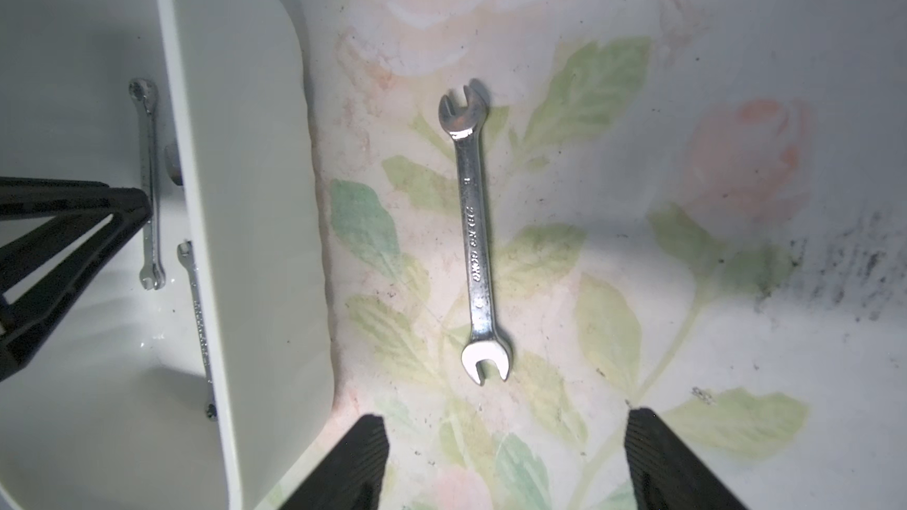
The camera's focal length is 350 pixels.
Query: In the gripper's frame, what is the left/right and up/down move toward the small wrench at (462, 123)? A rough figure will do.
Result: left: 1 cm, then up: 6 cm
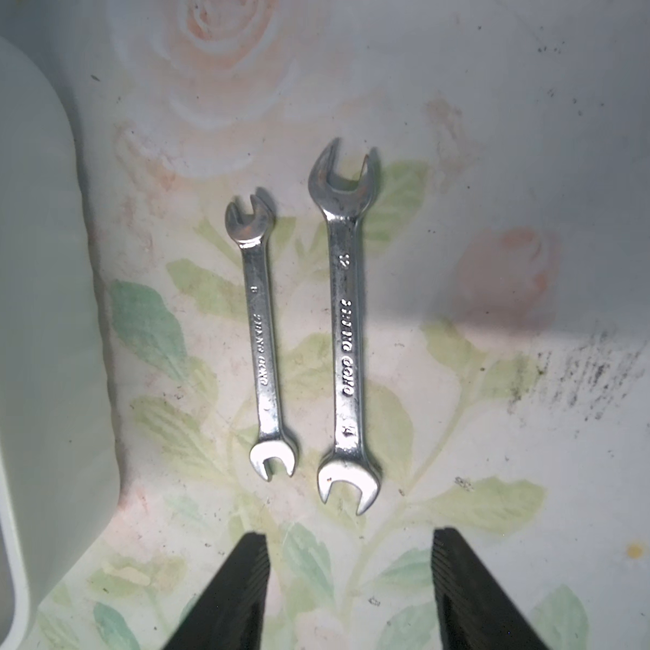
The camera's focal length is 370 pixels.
Query: In the gripper's frame, what is the left/right and up/down move toward the small wrench at (250, 228)? A rough figure will do.
Result: left: 4 cm, then up: 6 cm
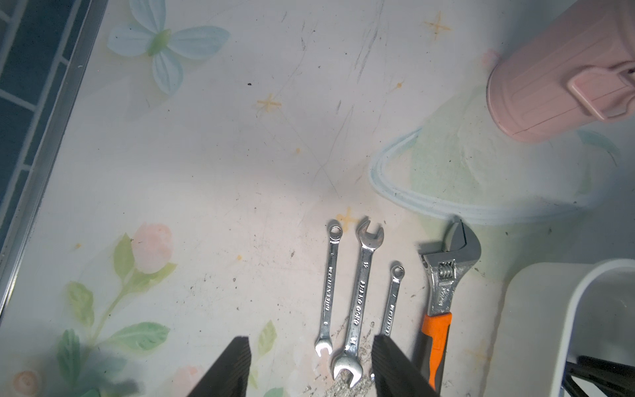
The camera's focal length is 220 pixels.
Query: In the gripper's frame, what is the left/right and up/down move toward the large silver open-end wrench at (347, 361)? A rough figure will do.
Result: right: 3 cm, then down: 13 cm
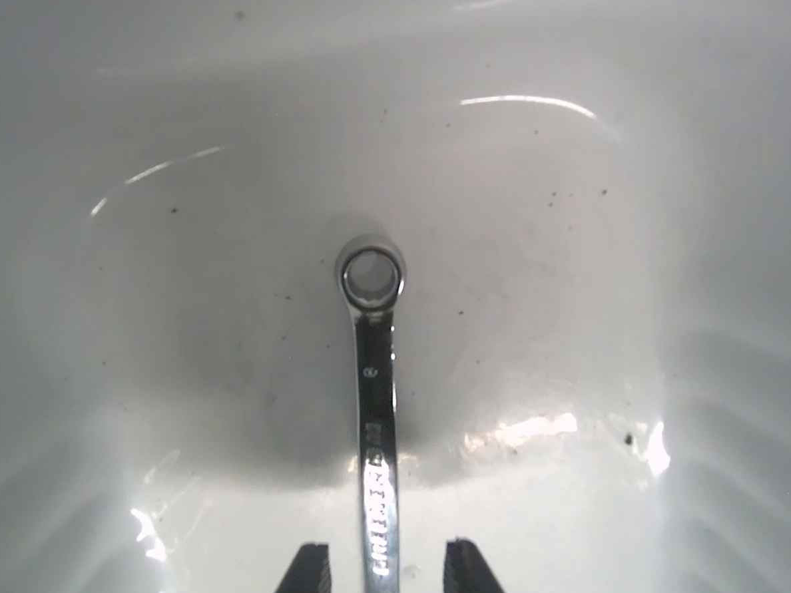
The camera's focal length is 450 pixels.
Query: In the gripper's frame, what is the left/right and up/down move toward the shorter open-ended wrench? A rough figure will do.
Result: left: 0 cm, then up: 5 cm
